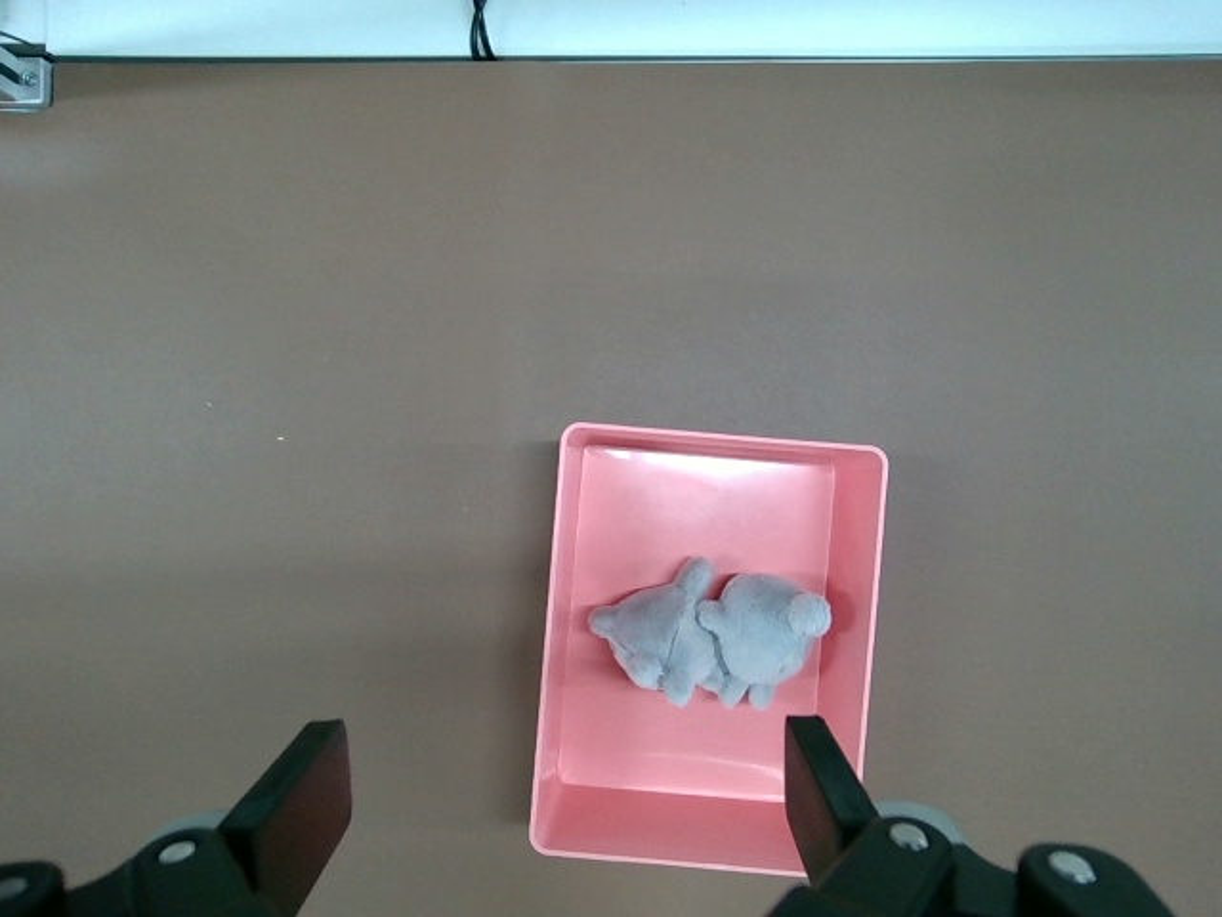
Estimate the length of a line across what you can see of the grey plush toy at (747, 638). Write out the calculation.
Real size: about 10.9 cm
Edges: (705, 686), (795, 585)
Apparent size = sqrt((795 - 705)^2 + (686 - 585)^2) = 135 px
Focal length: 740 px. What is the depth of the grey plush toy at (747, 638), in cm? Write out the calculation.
Depth = focal length * real size / apparent size = 740 * 10.9 / 135 = 59.7 cm
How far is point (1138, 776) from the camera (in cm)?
62.6
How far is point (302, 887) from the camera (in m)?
0.128
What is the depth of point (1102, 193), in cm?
62.8
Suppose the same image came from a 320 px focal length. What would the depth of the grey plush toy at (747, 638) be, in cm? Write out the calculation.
Depth = focal length * real size / apparent size = 320 * 10.9 / 135 = 25.8 cm
